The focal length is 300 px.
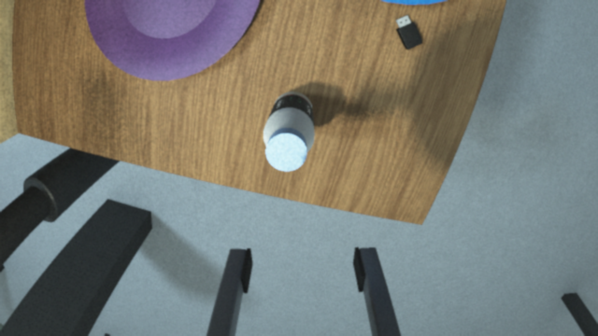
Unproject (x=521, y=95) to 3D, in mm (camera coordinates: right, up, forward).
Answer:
(983, 320, 1036)

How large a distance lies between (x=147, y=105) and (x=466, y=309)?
7.098 feet

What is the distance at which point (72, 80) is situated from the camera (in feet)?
0.991

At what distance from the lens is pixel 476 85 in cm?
29.8

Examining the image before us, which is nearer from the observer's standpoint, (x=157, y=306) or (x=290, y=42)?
(x=290, y=42)

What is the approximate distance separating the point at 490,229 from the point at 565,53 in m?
0.988

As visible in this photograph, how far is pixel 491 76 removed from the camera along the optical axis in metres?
1.012

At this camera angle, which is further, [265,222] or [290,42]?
[265,222]

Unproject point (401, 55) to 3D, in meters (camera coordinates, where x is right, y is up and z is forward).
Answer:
(0.109, 0.120, 0.290)

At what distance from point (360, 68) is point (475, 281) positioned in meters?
1.800

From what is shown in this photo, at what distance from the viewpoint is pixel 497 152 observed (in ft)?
3.807

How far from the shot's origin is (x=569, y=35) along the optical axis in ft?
2.901

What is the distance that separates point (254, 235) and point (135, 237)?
563mm

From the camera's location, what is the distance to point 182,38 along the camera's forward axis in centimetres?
28.0

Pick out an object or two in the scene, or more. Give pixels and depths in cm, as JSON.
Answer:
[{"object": "bottle", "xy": [289, 132], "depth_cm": 21.3}, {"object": "plug", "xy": [408, 33], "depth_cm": 27.0}]

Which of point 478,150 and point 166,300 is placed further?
point 166,300

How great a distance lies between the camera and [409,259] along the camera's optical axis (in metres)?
1.437

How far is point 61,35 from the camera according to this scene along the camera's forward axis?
274 mm
